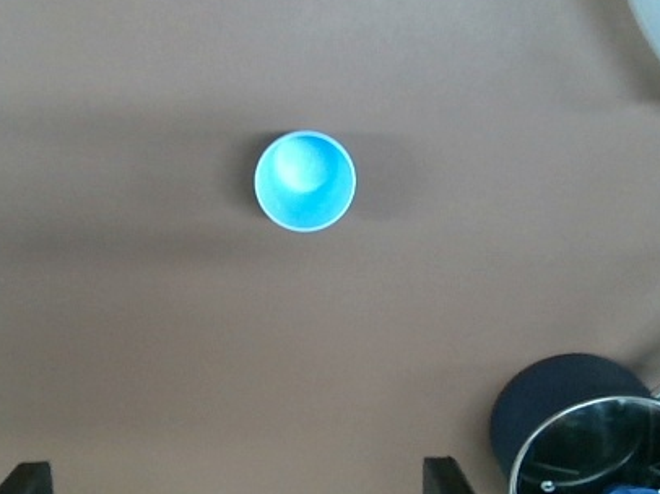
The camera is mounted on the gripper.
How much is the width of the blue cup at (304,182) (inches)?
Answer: approximately 3.4 in
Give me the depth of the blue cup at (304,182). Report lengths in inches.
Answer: approximately 21.9 in
